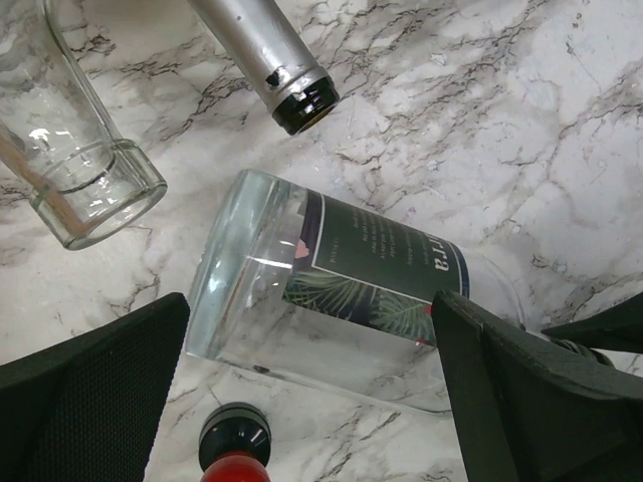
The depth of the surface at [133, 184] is 11.2cm.
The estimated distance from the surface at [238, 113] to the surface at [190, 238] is 7.8cm.
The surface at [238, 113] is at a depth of 25.6cm.
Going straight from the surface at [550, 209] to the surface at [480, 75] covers 10.3cm.
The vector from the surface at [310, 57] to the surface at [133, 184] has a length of 9.6cm.
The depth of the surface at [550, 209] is 29.6cm.
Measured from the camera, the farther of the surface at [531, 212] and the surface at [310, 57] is the surface at [531, 212].
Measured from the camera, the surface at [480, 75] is 28.5cm away.
